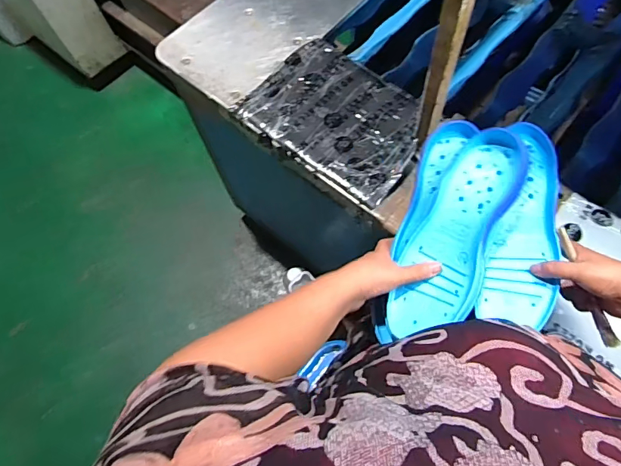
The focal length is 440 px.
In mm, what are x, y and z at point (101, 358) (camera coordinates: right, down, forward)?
(-615, 371, 1341)

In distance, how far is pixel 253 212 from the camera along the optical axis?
132.5 centimetres

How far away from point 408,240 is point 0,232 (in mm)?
1618

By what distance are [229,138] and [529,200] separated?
87.2 centimetres

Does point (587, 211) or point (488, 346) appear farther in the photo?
point (587, 211)

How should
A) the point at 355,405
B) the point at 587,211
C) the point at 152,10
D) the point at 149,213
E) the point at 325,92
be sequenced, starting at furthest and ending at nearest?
the point at 149,213
the point at 152,10
the point at 325,92
the point at 587,211
the point at 355,405

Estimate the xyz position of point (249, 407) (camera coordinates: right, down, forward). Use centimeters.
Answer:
(-3.6, 10.6, 26.7)

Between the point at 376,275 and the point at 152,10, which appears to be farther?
the point at 152,10

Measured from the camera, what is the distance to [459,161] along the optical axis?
54.9 centimetres

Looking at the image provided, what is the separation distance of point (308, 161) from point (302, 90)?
15.0 centimetres

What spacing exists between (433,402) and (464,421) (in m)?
0.022

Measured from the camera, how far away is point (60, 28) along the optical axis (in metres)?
1.467

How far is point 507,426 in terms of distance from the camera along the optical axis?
229 millimetres

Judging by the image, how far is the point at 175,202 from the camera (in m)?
1.572

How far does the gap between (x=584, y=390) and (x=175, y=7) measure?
1.490 m

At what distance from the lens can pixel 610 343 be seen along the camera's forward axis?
507 millimetres

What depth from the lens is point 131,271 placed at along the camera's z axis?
1489 mm

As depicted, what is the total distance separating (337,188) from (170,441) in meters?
0.543

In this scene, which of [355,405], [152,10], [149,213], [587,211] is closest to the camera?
[355,405]

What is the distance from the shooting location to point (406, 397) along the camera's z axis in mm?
252

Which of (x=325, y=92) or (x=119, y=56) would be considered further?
(x=119, y=56)

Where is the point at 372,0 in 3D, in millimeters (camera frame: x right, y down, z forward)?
(135, -500, 929)

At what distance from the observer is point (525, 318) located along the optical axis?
502 mm
